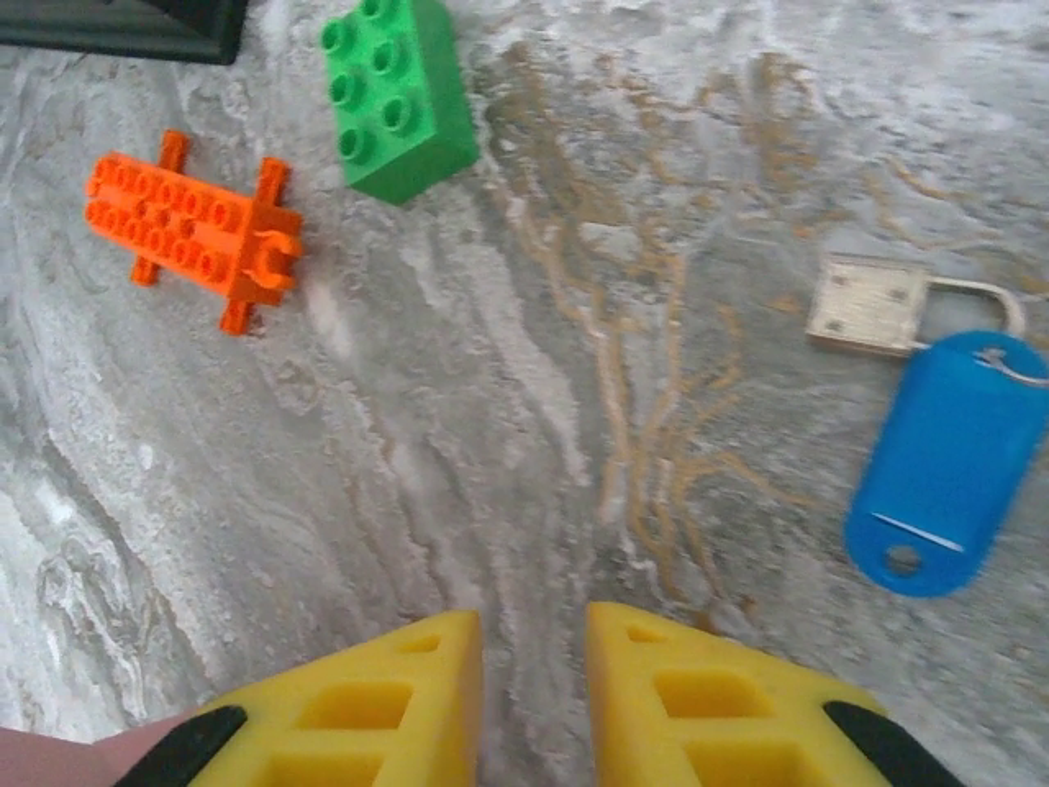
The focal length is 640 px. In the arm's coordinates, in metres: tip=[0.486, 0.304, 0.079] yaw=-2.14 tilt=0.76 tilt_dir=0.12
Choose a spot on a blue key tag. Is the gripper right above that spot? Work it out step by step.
Blue key tag: pixel (962, 427)
Where the gripper would land: (665, 577)
Error right in the image ~ 0.057 m
Error up in the image ~ 0.029 m
Image right, in the arm's axes = (cos(yaw), sin(yaw)) = (cos(-2.14), sin(-2.14)) = (-0.539, -0.842)
Image up, in the arm's axes = (-sin(yaw), cos(yaw)) = (0.842, -0.539)
Move = error right * image right + error up * image up = 0.057 * (-0.539, -0.842) + 0.029 * (0.842, -0.539) = (-0.006, -0.064) m
Goal = tip + move = (0.486, 0.304) + (-0.006, -0.064) = (0.480, 0.240) m
Length of the move = sqrt((-0.006)**2 + (-0.064)**2) = 0.064 m
Lined up (within 0.02 m)? 0.064 >= 0.02, so no
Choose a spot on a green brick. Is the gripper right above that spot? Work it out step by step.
Green brick: pixel (395, 82)
Where the gripper would land: (665, 577)
Error right in the image ~ -0.057 m
Error up in the image ~ 0.124 m
Image right, in the arm's axes = (cos(yaw), sin(yaw)) = (cos(-2.14), sin(-2.14)) = (-0.539, -0.842)
Image up, in the arm's axes = (-sin(yaw), cos(yaw)) = (0.842, -0.539)
Move = error right * image right + error up * image up = -0.057 * (-0.539, -0.842) + 0.124 * (0.842, -0.539) = (0.135, -0.019) m
Goal = tip + move = (0.486, 0.304) + (0.135, -0.019) = (0.621, 0.285) m
Length of the move = sqrt(0.135**2 + (-0.019)**2) = 0.136 m
Lined up (within 0.02 m)? 0.136 >= 0.02, so no
